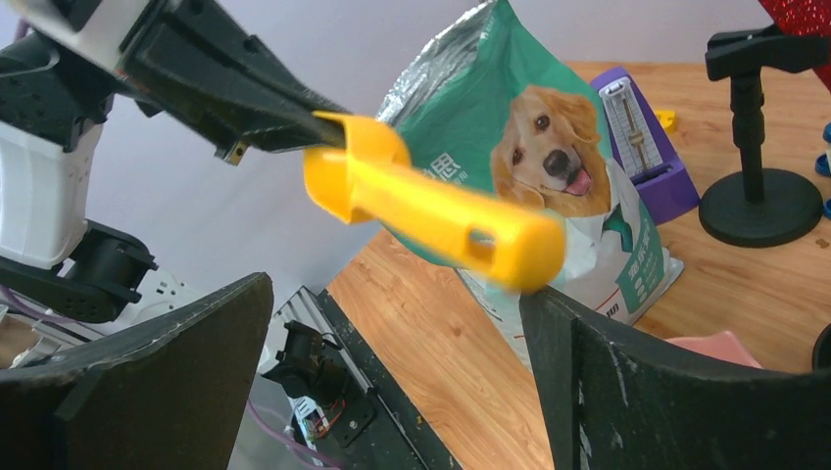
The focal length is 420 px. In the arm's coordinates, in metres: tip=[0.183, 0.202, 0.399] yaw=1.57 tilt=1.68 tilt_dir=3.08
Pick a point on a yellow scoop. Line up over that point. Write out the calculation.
Yellow scoop: at (497, 237)
Where the gripper would land: below the picture
Error right in the picture ≈ 0.043 m
Error up in the picture ≈ -0.011 m (measured parallel to the ground, though from here the point appears above the landing spot)
Picture right, in the arm's axes = (cos(yaw), sin(yaw)) = (cos(1.57), sin(1.57)) = (0.001, 1.000)
Picture up, in the arm's axes = (-sin(yaw), cos(yaw)) = (-1.000, 0.001)
Move = error right * picture right + error up * picture up = 0.043 * (0.001, 1.000) + (-0.011) * (-1.000, 0.001) = (0.011, 0.043) m
Goal = tip + move = (0.183, 0.202) + (0.011, 0.043) = (0.194, 0.245) m
Distance to move = sqrt(0.011^2 + 0.043^2) = 0.044 m
Lined up already (within 0.02 m)? 0.044 >= 0.02, so no
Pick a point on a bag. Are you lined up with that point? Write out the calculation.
Bag: at (492, 110)
Where the gripper would land: below the picture
Error right in the picture ≈ 0.035 m
Error up in the picture ≈ 0.211 m
Picture right, in the arm's axes = (cos(yaw), sin(yaw)) = (cos(1.57), sin(1.57)) = (0.001, 1.000)
Picture up, in the arm's axes = (-sin(yaw), cos(yaw)) = (-1.000, 0.001)
Move = error right * picture right + error up * picture up = 0.035 * (0.001, 1.000) + 0.211 * (-1.000, 0.001) = (-0.211, 0.035) m
Goal = tip + move = (0.183, 0.202) + (-0.211, 0.035) = (-0.028, 0.237) m
Distance to move = sqrt((-0.211)^2 + 0.035^2) = 0.214 m
Lined up (within 0.02 m)? 0.214 >= 0.02, so no
